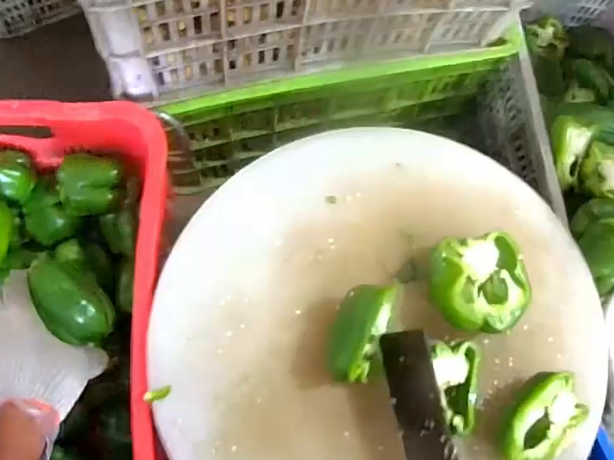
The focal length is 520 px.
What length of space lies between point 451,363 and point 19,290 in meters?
0.42

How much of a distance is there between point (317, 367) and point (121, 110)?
33.4 cm

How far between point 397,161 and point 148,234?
0.887 ft

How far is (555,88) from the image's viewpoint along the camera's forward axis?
0.81 meters

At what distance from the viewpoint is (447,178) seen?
0.54 m

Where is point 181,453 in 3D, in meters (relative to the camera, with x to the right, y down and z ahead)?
(-0.124, 0.201, 0.441)

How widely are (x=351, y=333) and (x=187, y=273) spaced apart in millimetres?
168

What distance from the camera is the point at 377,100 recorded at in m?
0.70

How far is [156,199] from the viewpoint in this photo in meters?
0.51

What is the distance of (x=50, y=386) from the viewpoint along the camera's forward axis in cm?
41.3

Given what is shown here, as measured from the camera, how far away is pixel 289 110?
2.182 feet

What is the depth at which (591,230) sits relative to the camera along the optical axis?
21.43 inches

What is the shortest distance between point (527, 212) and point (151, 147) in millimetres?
407

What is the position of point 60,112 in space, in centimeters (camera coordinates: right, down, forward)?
(-28.6, -12.9, 53.3)

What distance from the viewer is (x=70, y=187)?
0.60 metres

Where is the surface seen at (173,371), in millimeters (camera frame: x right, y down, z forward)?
(-128, 129, 463)

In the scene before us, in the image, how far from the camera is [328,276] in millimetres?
501
